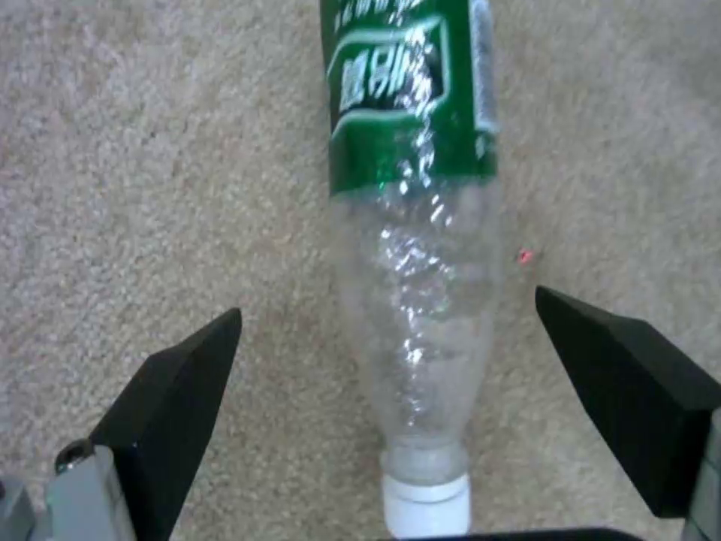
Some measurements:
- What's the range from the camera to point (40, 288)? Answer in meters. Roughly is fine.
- 0.13 m
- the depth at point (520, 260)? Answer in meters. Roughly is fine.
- 0.16 m
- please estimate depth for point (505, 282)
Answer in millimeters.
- 162 mm
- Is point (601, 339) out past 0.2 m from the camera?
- nope
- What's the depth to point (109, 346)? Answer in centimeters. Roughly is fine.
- 13 cm
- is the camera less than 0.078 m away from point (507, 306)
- nope
